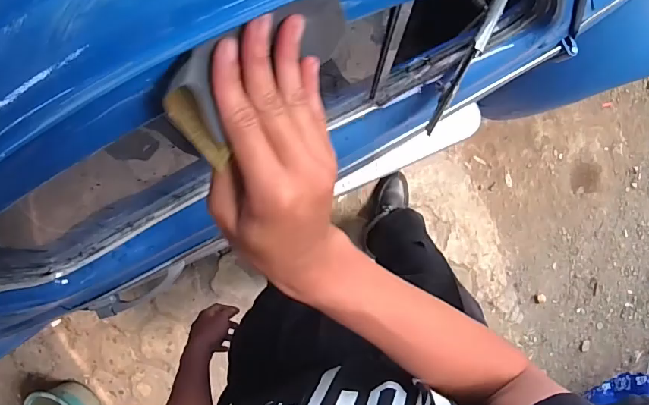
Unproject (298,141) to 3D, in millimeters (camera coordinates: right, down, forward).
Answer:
(-14, -33, 253)

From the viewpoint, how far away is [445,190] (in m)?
1.487

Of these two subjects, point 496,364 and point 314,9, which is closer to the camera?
point 314,9

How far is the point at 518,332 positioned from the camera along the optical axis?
1.546 metres

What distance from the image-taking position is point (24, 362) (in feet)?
4.847

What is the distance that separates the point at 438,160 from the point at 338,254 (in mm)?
1259

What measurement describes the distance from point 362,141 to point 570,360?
4.963 feet

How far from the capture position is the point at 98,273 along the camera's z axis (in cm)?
58.2

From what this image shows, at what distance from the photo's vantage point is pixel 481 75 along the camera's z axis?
59.6 cm

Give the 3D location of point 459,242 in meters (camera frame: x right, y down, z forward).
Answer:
(0.439, 0.135, 1.478)

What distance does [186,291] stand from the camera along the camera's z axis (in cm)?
148.0

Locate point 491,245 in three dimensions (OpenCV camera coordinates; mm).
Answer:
(565, 152, 1516)

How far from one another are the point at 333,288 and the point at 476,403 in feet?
0.543

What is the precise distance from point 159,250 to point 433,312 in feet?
1.381

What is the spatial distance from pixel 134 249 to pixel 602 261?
1.662 metres

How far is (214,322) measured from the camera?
0.680 meters

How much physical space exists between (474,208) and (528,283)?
368 millimetres

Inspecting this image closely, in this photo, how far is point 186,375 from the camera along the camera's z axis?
0.553 metres

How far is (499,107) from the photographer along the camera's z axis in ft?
4.374
